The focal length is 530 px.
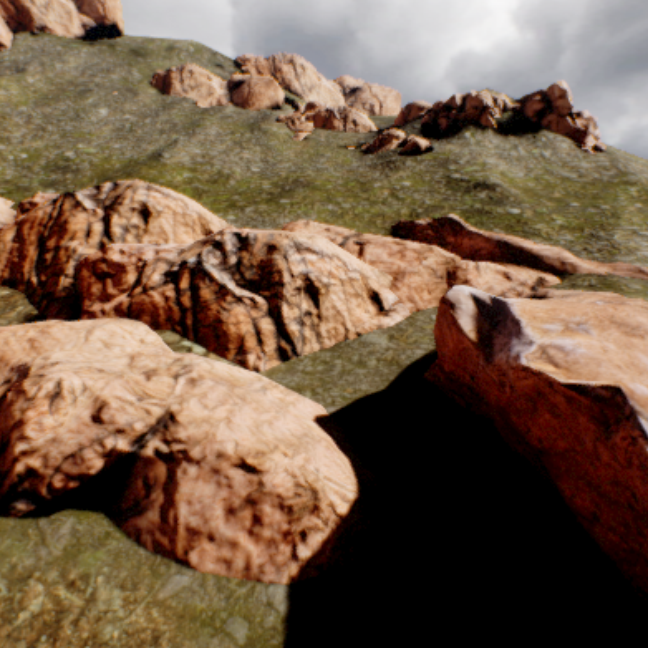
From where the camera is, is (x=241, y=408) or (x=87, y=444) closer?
(x=87, y=444)

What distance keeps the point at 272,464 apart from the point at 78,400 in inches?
317

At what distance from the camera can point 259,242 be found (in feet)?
103

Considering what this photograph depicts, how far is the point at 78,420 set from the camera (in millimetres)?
19474

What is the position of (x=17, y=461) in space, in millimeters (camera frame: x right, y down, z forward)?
(-10745, 4791, 18840)

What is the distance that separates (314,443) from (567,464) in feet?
28.6

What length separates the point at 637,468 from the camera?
37.6 feet

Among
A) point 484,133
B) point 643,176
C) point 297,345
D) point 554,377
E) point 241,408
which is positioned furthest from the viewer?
point 484,133

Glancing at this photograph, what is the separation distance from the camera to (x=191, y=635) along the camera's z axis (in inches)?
589

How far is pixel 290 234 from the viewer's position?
32.6 meters

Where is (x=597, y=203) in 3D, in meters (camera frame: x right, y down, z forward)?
(26.91, -11.98, 51.61)

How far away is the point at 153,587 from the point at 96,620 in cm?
168

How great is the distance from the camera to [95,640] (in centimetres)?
1496

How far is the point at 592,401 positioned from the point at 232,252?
2298cm

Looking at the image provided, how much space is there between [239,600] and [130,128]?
78.1 m

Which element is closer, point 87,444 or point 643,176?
point 87,444

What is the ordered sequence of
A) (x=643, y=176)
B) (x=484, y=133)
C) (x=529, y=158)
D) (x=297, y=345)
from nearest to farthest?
(x=297, y=345) → (x=643, y=176) → (x=529, y=158) → (x=484, y=133)

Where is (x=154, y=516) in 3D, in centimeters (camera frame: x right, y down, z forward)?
(-572, 648, 1819)

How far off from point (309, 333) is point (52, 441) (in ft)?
47.8

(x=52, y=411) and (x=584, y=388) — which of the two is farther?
(x=52, y=411)

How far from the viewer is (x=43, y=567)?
1700 cm

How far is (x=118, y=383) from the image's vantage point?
20.9 meters

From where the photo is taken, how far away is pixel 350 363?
2848 cm
